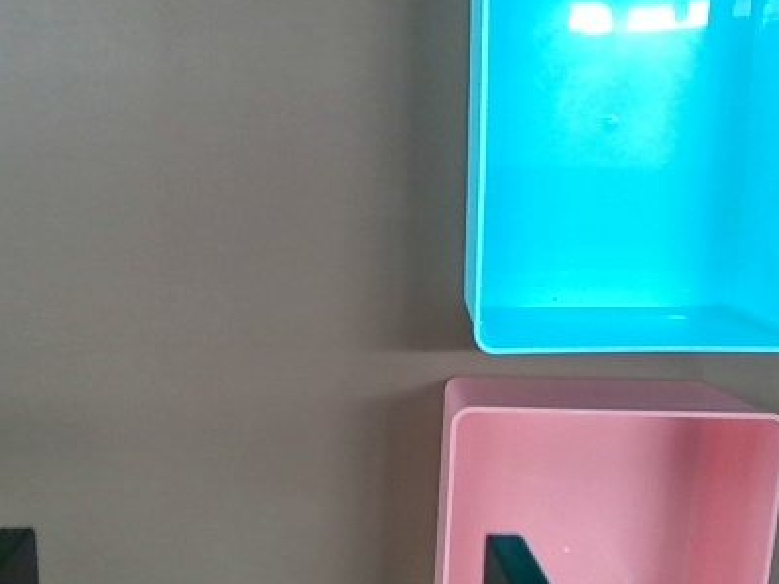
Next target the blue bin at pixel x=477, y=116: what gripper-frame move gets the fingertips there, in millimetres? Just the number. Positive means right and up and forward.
[129, 127, 397]
